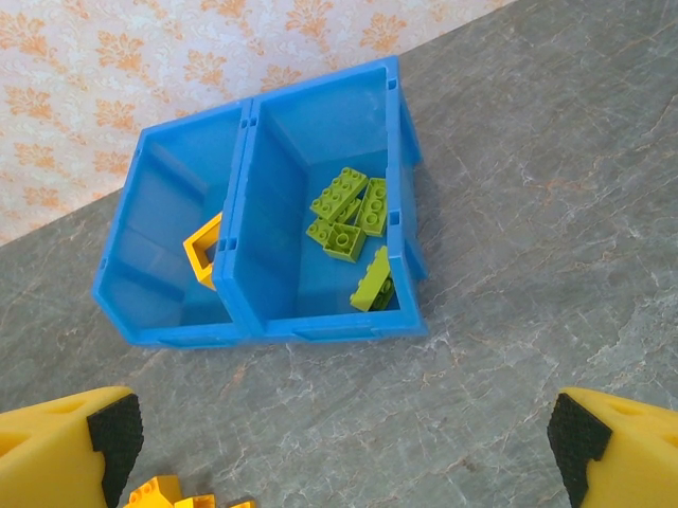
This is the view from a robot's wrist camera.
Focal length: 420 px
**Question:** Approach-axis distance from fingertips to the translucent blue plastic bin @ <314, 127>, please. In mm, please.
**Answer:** 394 millimeters

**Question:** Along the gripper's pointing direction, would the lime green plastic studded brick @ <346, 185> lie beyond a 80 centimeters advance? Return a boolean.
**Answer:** false

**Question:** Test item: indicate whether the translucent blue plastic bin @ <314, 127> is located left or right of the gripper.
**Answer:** left

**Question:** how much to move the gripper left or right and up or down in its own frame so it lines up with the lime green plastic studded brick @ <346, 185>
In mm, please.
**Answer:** 3 millimeters to the right, 58 millimeters down

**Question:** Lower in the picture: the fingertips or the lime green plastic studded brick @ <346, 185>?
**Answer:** the fingertips

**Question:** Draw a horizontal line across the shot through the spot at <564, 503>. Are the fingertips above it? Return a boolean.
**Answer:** true

